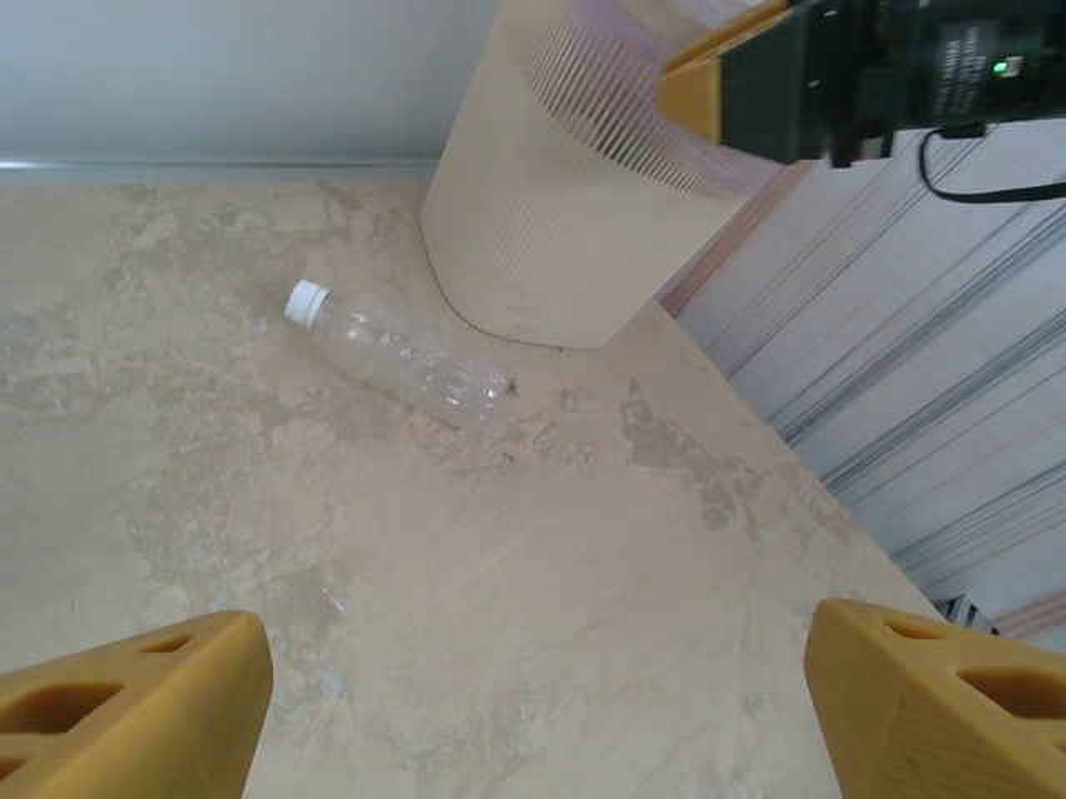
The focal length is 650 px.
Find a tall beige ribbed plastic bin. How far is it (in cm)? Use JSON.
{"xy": [550, 200], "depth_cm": 48.7}
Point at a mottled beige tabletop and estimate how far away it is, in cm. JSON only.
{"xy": [550, 550], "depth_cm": 47.1}
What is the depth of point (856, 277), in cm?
71.3
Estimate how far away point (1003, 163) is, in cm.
61.0
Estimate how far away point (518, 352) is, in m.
0.600
